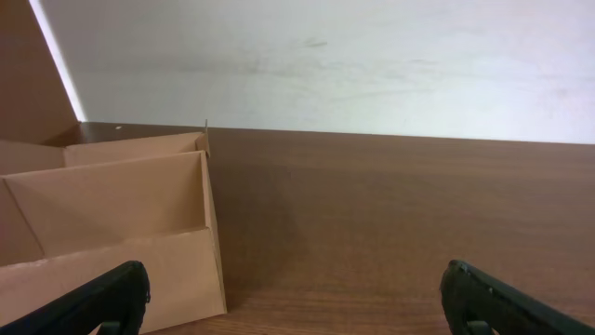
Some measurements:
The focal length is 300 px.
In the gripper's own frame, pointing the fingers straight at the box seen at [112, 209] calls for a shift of 20 centimeters to the left and 11 centimeters down.
